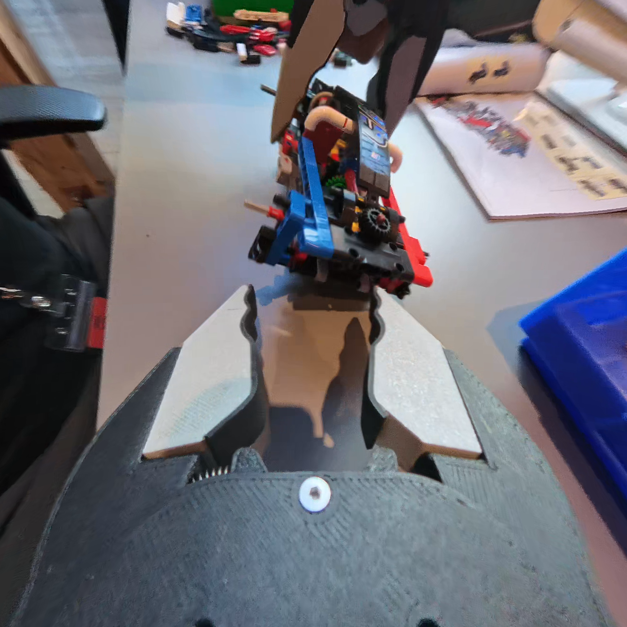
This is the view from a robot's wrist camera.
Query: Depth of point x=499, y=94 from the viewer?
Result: The range from the camera to point x=499, y=94 is 15.1 in.
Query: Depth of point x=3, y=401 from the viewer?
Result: The range from the camera to point x=3, y=401 is 7.1 in.
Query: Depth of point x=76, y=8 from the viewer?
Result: The range from the camera to point x=76, y=8 is 92.1 in.
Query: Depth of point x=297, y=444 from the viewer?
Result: The range from the camera to point x=297, y=444 is 5.9 in.
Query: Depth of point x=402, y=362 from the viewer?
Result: The range from the camera to point x=402, y=362 is 3.4 in.
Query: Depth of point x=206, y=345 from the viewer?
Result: The range from the camera to point x=206, y=345 is 3.6 in.
